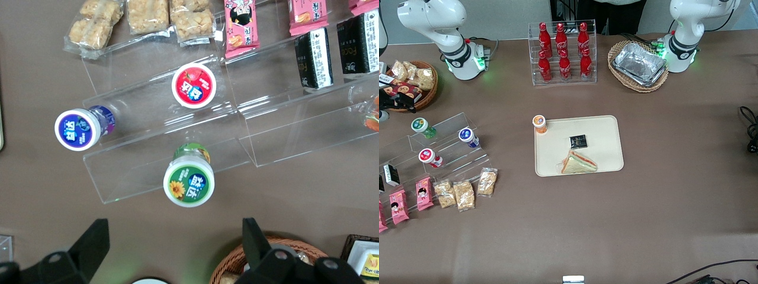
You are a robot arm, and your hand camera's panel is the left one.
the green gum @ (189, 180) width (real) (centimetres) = 5
